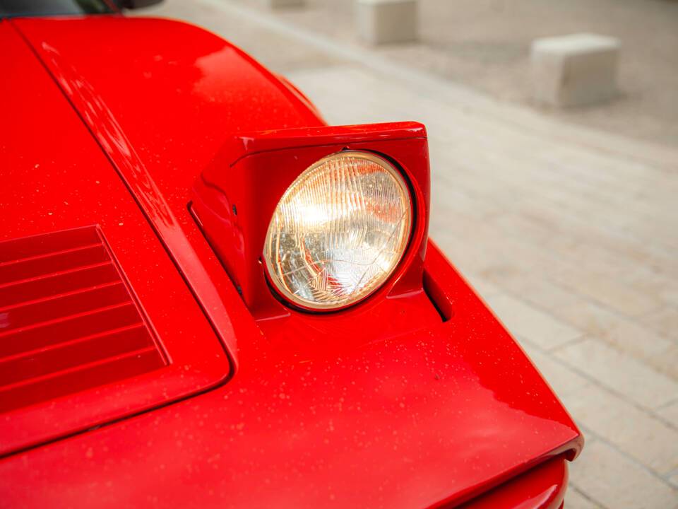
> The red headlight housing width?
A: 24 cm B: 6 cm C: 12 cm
A
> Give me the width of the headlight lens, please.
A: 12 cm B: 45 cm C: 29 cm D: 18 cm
D
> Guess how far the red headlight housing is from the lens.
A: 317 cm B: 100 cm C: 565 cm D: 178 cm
B
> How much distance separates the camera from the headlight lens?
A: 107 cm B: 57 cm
A
